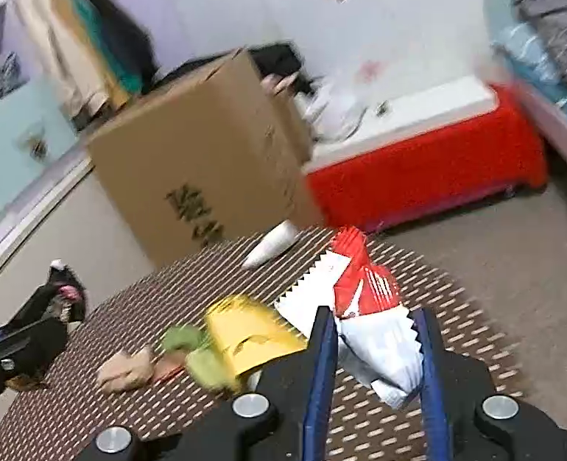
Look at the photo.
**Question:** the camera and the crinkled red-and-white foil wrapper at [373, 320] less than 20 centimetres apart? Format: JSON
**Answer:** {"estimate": true}

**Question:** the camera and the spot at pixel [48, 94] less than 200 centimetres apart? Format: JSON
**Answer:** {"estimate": true}

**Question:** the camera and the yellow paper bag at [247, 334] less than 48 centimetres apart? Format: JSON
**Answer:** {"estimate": true}

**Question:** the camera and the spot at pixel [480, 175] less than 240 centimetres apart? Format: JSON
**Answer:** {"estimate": true}

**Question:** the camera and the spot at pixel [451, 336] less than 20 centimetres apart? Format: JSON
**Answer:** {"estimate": false}

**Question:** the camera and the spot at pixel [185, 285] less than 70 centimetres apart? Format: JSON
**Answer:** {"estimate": true}

